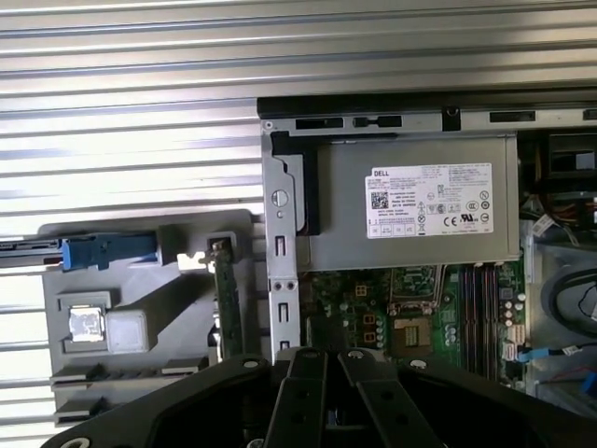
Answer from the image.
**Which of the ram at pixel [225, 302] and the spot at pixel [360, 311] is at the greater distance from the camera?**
the spot at pixel [360, 311]

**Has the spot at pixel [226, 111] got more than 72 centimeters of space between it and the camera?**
no

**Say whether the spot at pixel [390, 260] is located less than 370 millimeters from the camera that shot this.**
yes

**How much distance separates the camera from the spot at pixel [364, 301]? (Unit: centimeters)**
36.8 centimeters

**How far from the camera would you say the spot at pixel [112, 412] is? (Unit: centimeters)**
8.5 centimeters

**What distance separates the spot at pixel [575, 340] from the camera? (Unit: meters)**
0.385 meters

